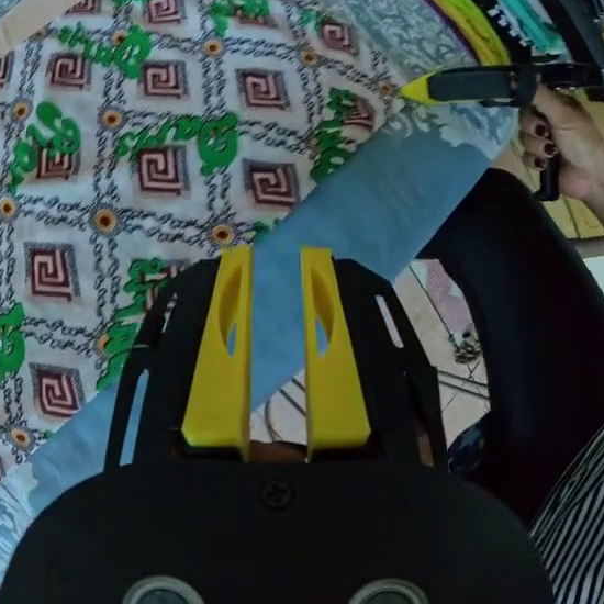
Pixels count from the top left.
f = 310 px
Q1. How much more distant than point column 356, row 514 is point column 471, row 22? Tell me briefly.
A1. The extra depth of point column 471, row 22 over point column 356, row 514 is 14.1 in.

Q2. Guess how far point column 37, row 85 is from the lens. Tell me briefly.
A2. The camera is separated from point column 37, row 85 by 8.0 in.

Q3. Need depth of point column 26, row 116 from the camera. Tell me briefly.
A3. Point column 26, row 116 lies at roughly 8.1 in from the camera.

